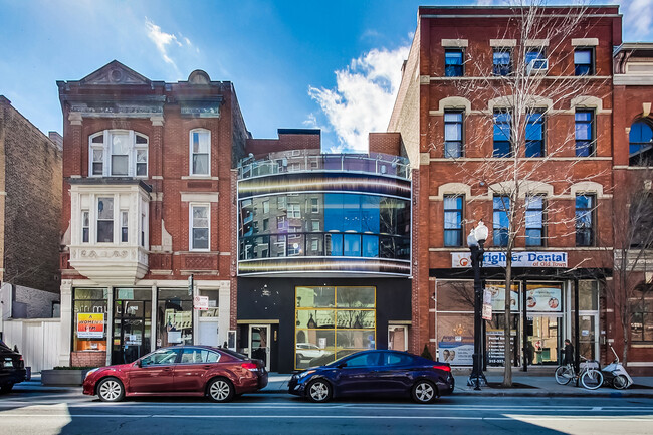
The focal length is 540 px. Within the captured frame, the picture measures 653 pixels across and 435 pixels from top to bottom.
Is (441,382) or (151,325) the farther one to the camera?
(151,325)

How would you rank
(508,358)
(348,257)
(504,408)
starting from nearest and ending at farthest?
1. (504,408)
2. (508,358)
3. (348,257)

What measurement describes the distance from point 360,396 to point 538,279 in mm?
10492

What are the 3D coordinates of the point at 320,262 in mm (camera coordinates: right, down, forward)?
(-206, 1682, 19969)

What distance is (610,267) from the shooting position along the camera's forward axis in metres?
20.1

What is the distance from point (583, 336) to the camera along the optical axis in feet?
67.7

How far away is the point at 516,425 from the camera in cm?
1056

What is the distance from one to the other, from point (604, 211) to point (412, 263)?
7.70m

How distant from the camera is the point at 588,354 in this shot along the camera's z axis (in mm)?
20703

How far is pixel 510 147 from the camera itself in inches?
846

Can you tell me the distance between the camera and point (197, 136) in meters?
22.0

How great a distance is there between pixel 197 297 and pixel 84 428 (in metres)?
7.72

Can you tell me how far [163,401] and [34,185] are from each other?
1542 cm

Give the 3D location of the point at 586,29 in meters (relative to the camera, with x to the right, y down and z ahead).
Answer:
(10.28, -7.44, 21.25)

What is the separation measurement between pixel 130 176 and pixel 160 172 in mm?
1176

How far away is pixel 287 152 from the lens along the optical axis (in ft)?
69.6

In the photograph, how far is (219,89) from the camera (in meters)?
21.8

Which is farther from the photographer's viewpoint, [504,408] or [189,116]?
[189,116]

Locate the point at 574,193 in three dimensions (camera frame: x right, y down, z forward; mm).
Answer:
(9627, -937, 20859)

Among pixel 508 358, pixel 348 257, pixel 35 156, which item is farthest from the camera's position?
pixel 35 156

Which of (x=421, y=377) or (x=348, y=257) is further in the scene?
(x=348, y=257)

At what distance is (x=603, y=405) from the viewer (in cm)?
1367

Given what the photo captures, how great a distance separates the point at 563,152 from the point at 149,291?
680 inches
